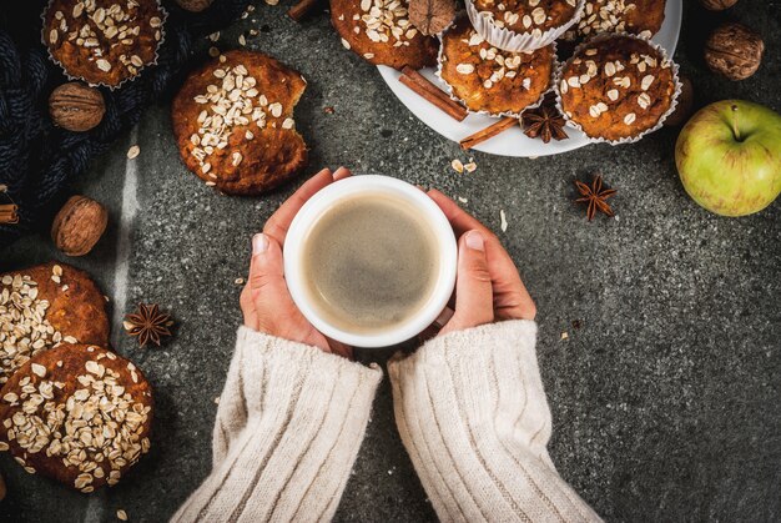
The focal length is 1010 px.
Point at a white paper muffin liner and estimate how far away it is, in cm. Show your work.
Pixel: (628, 137)
Edge pixels: (554, 87), (680, 89)
Apparent size = sqrt((680 - 554)**2 + (89 - 87)**2) = 126 px
Actual size ~ 7.5 cm
Depth = focal length * actual size / apparent size = 1010 * 7.5 / 126 = 60.1 cm
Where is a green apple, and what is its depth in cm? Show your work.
Pixel: (731, 157)
Edge pixels: (729, 215), (734, 100)
Apparent size = sqrt((734 - 729)**2 + (215 - 100)**2) = 115 px
Actual size ~ 6.9 cm
Depth = focal length * actual size / apparent size = 1010 * 6.9 / 115 = 60.6 cm
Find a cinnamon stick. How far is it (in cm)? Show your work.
Pixel: (432, 94)
Edge pixels: (402, 71), (464, 117)
Apparent size = sqrt((464 - 402)**2 + (117 - 71)**2) = 77 px
Actual size ~ 4.7 cm
Depth = focal length * actual size / apparent size = 1010 * 4.7 / 77 = 61.6 cm
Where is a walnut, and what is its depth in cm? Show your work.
Pixel: (79, 226)
Edge pixels: (61, 250), (95, 201)
Apparent size = sqrt((95 - 61)**2 + (250 - 201)**2) = 60 px
Actual size ~ 3.6 cm
Depth = focal length * actual size / apparent size = 1010 * 3.6 / 60 = 60.6 cm
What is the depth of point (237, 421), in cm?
58.7
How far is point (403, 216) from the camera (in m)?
0.571
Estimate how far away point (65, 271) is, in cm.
63.3
